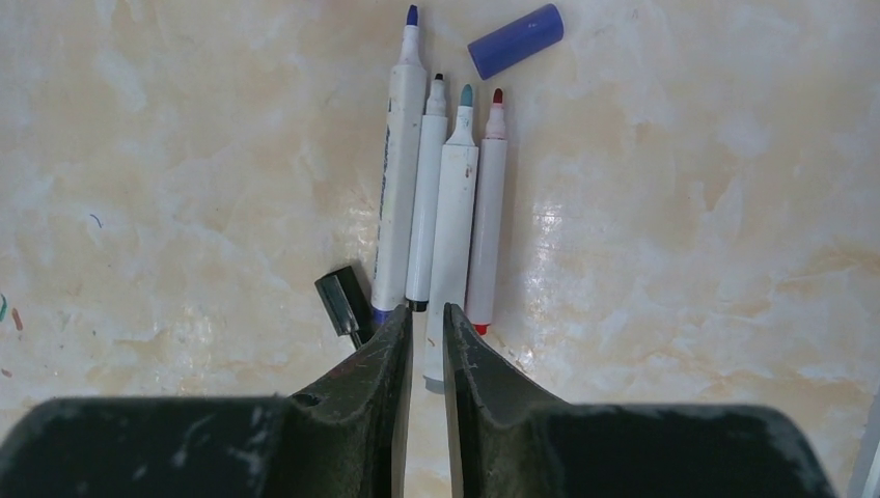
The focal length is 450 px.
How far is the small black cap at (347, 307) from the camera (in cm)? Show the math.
True span ≈ 1.5 cm
Edge pixels: (329, 316), (366, 300)
Apparent span = √((366 − 329)² + (316 − 300)²) = 40 px
Depth = focal length × true span ÷ apparent span = 450 × 1.5 ÷ 40 = 16.9 cm
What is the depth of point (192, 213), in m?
0.178
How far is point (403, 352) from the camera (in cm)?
10.6
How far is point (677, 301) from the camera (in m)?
0.167
